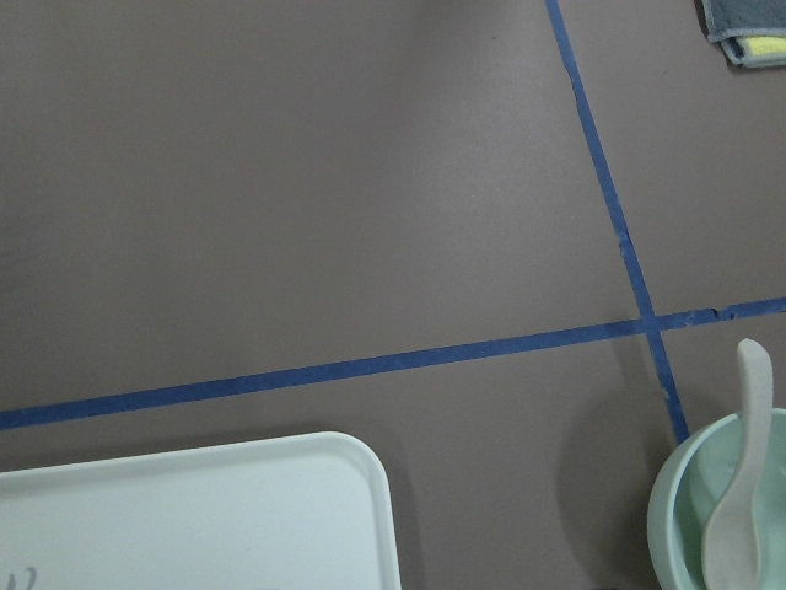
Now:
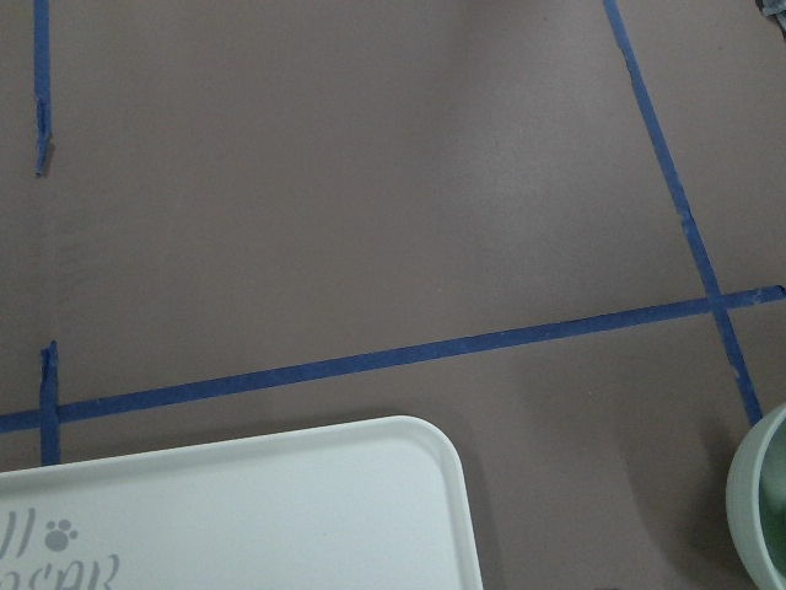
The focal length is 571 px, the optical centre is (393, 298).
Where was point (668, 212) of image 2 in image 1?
[607, 233]
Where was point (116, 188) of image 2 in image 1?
[53, 195]
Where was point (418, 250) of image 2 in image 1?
[357, 265]
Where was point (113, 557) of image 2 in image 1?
[30, 570]
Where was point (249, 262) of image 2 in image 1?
[186, 273]
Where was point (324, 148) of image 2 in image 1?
[267, 160]
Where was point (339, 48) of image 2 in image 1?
[287, 61]
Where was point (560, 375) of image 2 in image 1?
[493, 393]
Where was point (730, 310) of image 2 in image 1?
[663, 331]
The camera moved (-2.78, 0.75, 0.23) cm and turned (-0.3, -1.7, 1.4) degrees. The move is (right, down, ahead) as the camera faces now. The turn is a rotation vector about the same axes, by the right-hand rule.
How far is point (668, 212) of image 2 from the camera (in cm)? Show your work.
In image 1: (607, 233)
Lens distortion: small
Without the rotation = (607, 233) rotated by (0.3, 1.7, -1.4) degrees = (625, 224)
Disparity in x = 625 − 668 = -43 px
Pixels from centre = 625 − 393 = 232 px
Depth = (focal length × move right − pixels from centre × move ahead) ÷ disparity = (571 × (-2.78) − 232 × 0.23) ÷ (-43) = (-1587.38 − 53.36) ÷ (-43) = -1640.74 ÷ (-43) = 38.2 cm
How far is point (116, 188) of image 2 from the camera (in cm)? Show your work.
In image 1: (53, 195)
Lens distortion: small
Without the rotation = (53, 195) rotated by (0.3, 1.7, -1.4) degrees = (73, 202)
Disparity in x = 73 − 116 = -43 px
Pixels from centre = 73 − 393 = -320 px
Depth = (focal length × move right − pixels from centre × move ahead) ÷ disparity = (571 × (-2.78) − (-320) × 0.23) ÷ (-43) = (-1587.38 − (-73.6)) ÷ (-43) = -1513.78 ÷ (-43) = 35.2 cm
